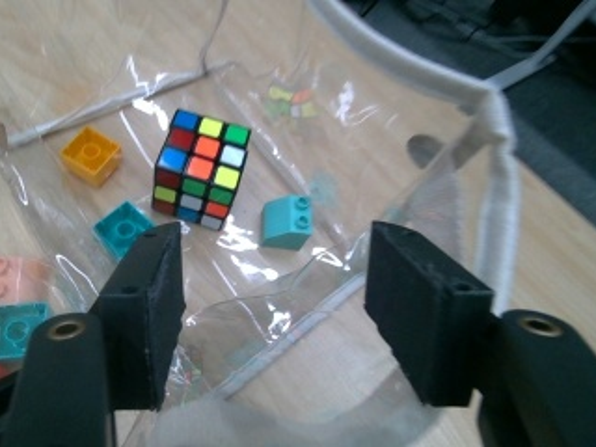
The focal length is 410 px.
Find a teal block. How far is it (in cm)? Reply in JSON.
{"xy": [287, 220], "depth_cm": 29.3}
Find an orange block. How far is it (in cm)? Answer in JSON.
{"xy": [92, 151], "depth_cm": 30.2}
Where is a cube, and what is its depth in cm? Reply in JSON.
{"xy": [200, 166], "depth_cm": 26.4}
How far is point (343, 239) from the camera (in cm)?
32.8
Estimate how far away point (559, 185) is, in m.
1.35
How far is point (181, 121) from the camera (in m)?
0.28
